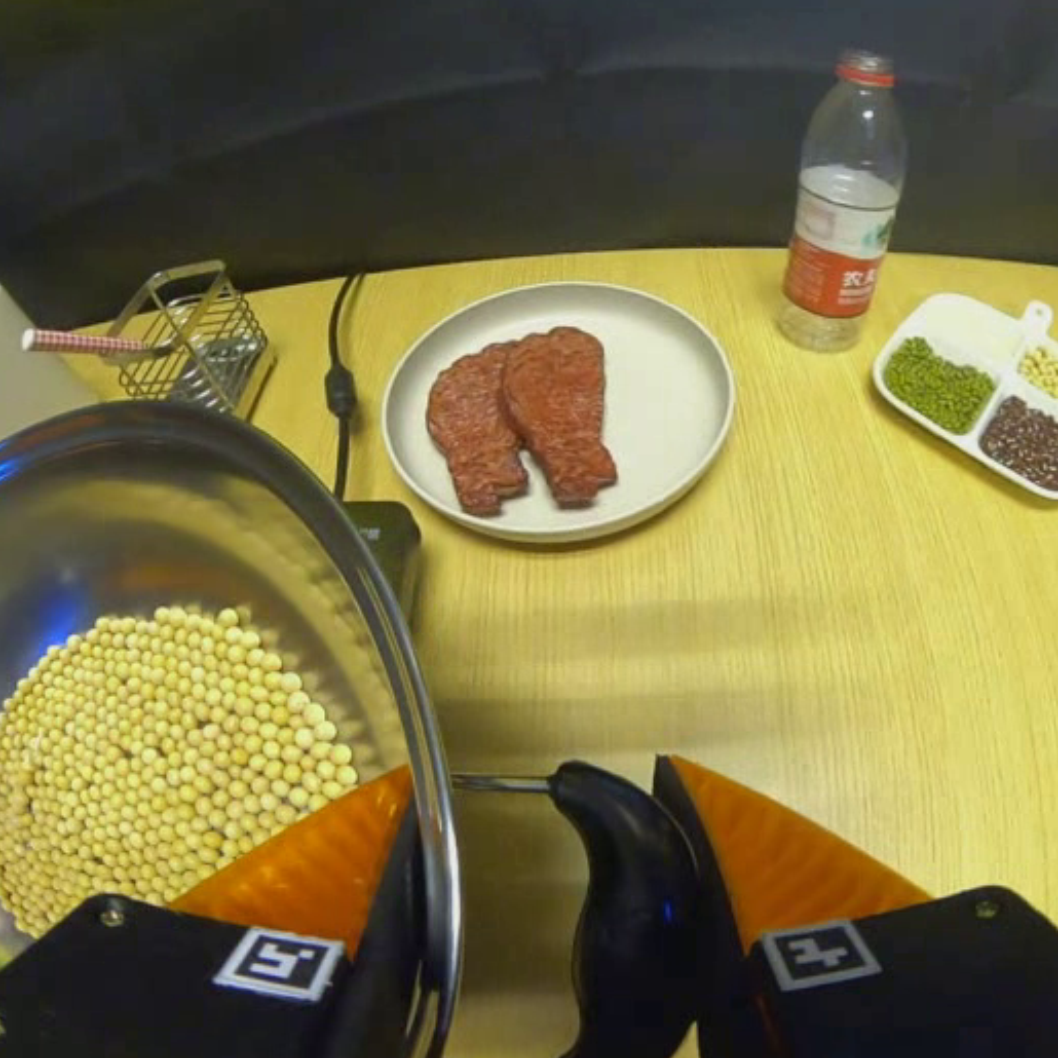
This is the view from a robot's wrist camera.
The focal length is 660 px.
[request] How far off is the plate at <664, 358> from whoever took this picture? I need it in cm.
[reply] Estimated at 40.9 cm.
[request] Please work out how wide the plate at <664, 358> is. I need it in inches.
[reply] It's about 8.2 in across.
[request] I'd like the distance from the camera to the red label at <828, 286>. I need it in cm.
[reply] 35.8 cm or so.
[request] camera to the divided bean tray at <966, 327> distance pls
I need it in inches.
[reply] It's about 14.9 in away.
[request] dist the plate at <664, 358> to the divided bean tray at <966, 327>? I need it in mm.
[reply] Best guess: 224 mm.
